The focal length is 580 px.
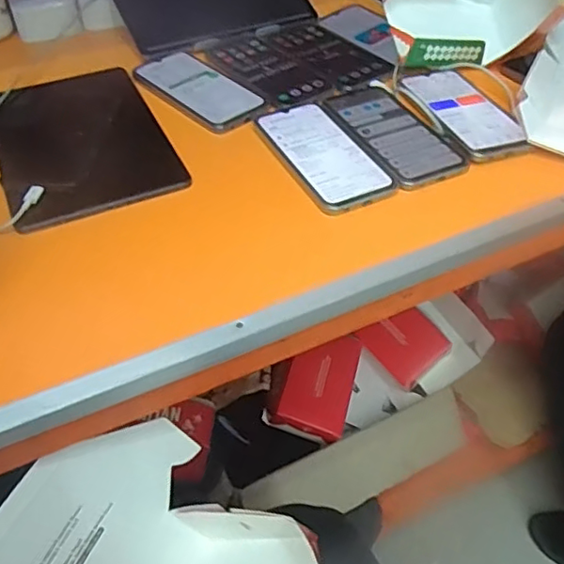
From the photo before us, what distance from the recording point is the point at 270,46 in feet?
2.42

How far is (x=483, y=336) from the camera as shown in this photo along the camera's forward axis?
40.37 inches

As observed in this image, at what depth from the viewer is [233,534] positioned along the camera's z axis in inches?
20.46

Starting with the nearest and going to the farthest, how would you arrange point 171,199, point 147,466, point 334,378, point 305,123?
1. point 147,466
2. point 171,199
3. point 305,123
4. point 334,378

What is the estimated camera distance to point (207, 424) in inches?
32.55

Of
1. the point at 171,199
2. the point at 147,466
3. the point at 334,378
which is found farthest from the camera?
the point at 334,378

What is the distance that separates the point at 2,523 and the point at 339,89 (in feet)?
1.77

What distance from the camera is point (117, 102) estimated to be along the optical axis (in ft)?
2.10

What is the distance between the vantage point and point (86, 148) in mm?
576

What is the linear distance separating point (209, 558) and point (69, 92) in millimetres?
511

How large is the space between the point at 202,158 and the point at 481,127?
29.1 centimetres

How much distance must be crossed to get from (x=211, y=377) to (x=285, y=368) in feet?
1.71

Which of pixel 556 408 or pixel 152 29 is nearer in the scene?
pixel 152 29

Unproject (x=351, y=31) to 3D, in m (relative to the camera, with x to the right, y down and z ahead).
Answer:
(0.092, -0.335, 0.779)

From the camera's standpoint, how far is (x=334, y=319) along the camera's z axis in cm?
46.9

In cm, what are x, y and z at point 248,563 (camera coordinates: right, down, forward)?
(-3.0, 25.1, 51.9)

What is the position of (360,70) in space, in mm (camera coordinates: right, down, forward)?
(95, -255, 702)

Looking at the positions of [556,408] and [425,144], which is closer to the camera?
[425,144]

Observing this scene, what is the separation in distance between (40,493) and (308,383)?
1.870 feet

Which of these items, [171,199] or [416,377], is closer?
[171,199]

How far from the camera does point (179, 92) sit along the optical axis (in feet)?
2.19

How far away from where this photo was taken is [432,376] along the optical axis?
3.419ft

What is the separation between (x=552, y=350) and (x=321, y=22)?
2.208ft
